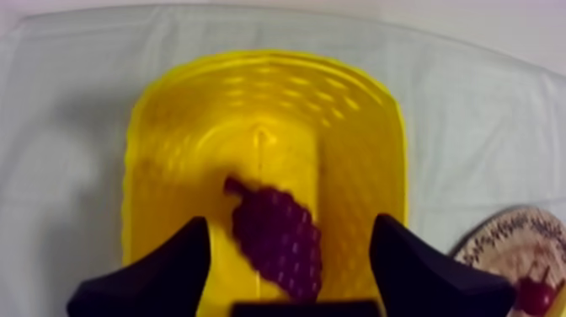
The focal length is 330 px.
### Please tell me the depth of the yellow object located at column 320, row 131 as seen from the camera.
Approx. 0.316 m.

